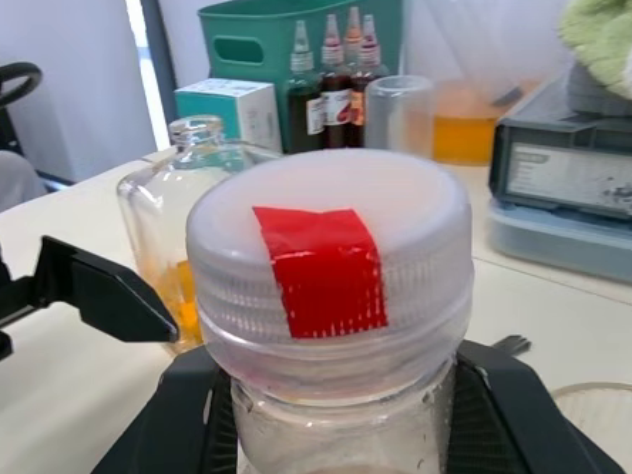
width of the white cap @ (412, 207): 3.4 centimeters
